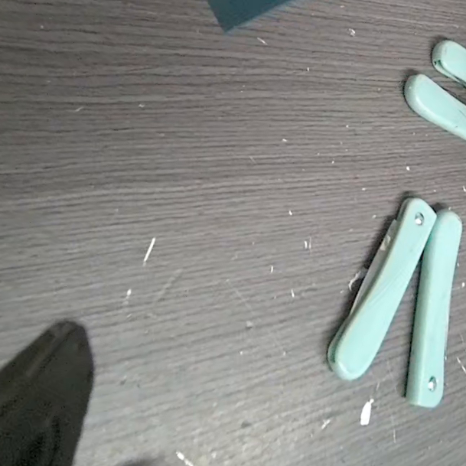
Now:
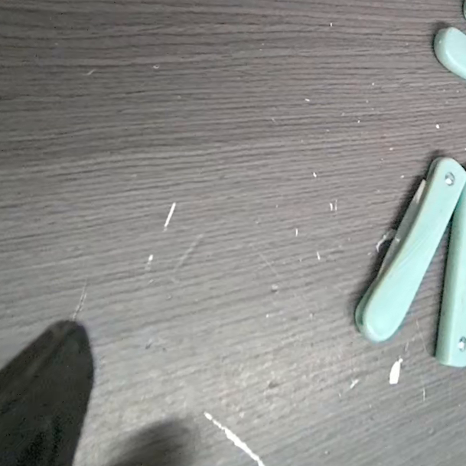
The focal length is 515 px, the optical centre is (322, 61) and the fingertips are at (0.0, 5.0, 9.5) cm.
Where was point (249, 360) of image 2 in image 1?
[222, 398]
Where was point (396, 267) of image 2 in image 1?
[368, 305]
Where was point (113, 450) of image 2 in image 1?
out of view
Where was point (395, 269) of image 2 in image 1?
[367, 307]
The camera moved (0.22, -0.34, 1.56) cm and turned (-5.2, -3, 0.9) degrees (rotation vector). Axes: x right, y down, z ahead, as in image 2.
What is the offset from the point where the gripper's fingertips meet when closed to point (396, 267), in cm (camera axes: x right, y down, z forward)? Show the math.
Same point in image 1: (368, 305)
Lens distortion: small, but non-square pixels can throw off triangulation
Depth by eye ≈ 25.4 cm
Right of the camera ≈ 3.7 cm
Down from the camera ≈ 9.5 cm
From the fingertips = (right, down, depth) - fingertips = (3.7, 9.5, 25.4) - (0.0, 5.0, 9.5) = (3.7, 4.5, 15.9) cm
Between the fingers? no
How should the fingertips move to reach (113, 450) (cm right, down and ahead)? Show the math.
Same point in image 1: out of view, so can't triangulate
Depth by eye ≈ 18.8 cm
Right of the camera ≈ -7.7 cm
Down from the camera ≈ 13.4 cm
From the fingertips = (right, down, depth) - fingertips = (-7.7, 13.4, 18.8) - (0.0, 5.0, 9.5) = (-7.7, 8.4, 9.3) cm
Between the fingers? no
